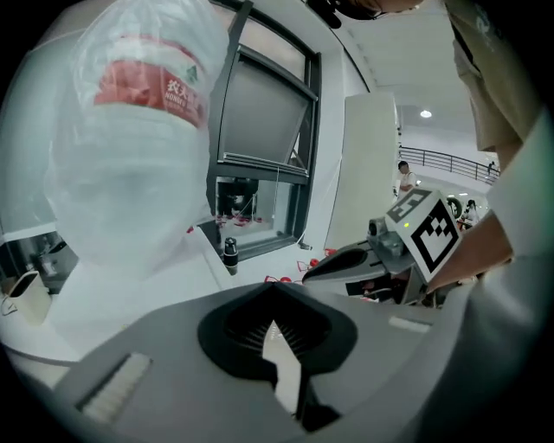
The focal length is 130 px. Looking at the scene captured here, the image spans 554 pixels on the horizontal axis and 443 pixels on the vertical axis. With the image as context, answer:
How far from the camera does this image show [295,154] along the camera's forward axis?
3.889ft

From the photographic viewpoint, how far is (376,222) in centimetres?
14.9

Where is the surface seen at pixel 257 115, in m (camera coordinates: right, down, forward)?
(-0.119, -0.737, 0.779)

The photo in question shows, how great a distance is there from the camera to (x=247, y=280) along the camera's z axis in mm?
787

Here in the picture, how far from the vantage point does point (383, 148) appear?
0.718 metres

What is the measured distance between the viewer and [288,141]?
1038mm

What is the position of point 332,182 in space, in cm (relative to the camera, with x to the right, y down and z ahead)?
(51.5, -32.1, 107.3)

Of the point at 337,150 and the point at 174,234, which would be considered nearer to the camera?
the point at 174,234

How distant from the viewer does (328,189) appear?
1.101 metres

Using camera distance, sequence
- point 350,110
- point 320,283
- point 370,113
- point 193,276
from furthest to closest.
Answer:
point 350,110 > point 370,113 > point 193,276 > point 320,283

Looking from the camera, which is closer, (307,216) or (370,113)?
(370,113)

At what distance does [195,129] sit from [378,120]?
3.996 ft

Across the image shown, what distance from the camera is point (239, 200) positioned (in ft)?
3.288

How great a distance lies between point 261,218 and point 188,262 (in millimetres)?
1058

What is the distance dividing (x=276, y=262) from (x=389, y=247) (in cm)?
95.7

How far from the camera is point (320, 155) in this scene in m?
1.121

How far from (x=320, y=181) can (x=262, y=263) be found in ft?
2.940

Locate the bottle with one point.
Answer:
(131, 148)
